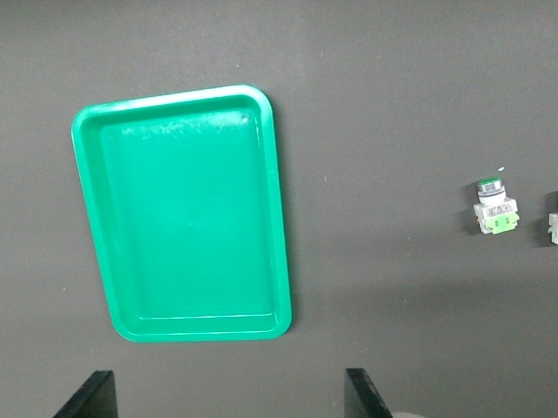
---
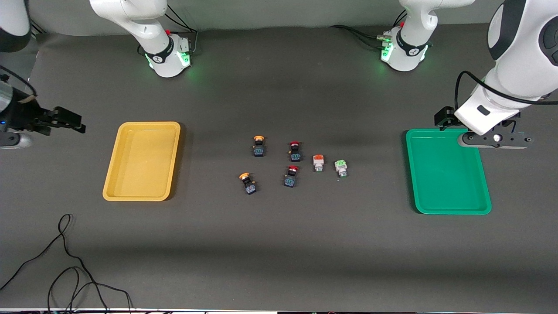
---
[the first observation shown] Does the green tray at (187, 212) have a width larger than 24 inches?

No

